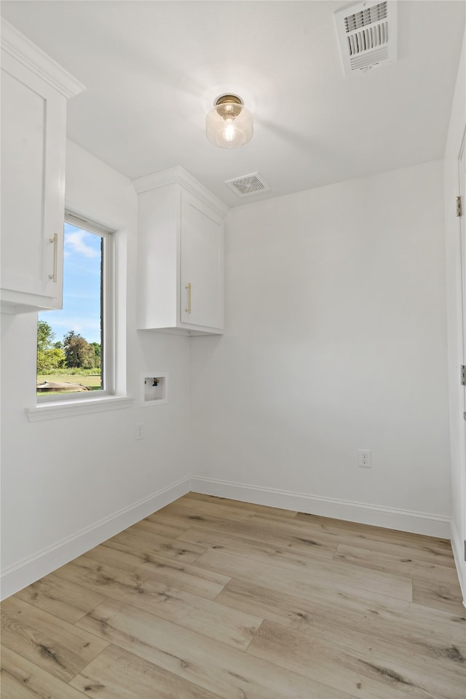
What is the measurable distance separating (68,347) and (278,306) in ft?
5.06

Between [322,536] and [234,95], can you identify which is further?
[322,536]

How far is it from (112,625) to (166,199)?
245 centimetres

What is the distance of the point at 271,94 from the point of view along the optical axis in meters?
1.83

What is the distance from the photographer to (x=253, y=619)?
1597mm

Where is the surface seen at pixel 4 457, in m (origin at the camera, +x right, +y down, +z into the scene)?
(-1.10, 0.52, 1.78)

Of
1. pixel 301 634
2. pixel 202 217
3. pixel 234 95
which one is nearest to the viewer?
pixel 301 634

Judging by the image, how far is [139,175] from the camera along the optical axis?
2613 millimetres

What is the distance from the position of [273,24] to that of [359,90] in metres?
0.58

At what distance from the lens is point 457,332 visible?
194cm

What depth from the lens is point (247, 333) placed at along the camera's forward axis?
3031mm

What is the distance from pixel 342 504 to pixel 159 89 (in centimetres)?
276

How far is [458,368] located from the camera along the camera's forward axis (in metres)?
1.91

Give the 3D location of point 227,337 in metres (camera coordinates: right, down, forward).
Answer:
(-0.05, -0.10, 3.11)

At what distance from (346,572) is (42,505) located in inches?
64.7

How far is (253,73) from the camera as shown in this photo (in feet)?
5.57

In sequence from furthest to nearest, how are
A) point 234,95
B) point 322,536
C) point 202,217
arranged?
point 202,217, point 322,536, point 234,95

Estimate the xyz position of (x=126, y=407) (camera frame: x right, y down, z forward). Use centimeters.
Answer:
(-74, 40, 255)

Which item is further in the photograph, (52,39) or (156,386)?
(156,386)

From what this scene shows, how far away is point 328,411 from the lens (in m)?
2.70

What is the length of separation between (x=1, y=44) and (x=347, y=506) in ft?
10.2

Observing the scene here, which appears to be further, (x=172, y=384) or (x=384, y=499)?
(x=172, y=384)

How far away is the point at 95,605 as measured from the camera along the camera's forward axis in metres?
1.69
